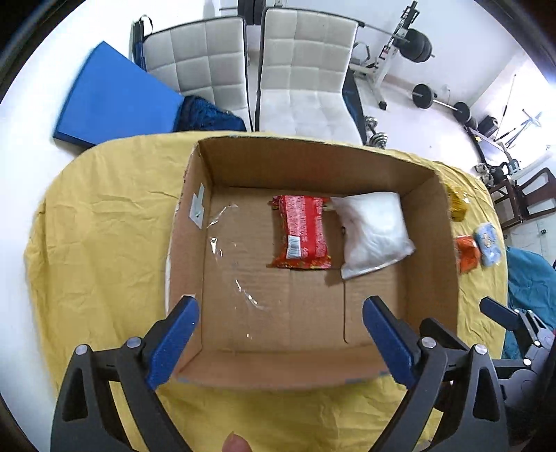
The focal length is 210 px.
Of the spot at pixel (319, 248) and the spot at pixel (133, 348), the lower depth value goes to the spot at pixel (133, 348).
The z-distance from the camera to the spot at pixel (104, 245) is 26cm.
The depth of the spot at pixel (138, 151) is 31cm.
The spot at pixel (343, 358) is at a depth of 22cm.
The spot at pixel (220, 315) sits 26cm from the camera.
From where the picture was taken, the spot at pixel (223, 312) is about 26cm away.
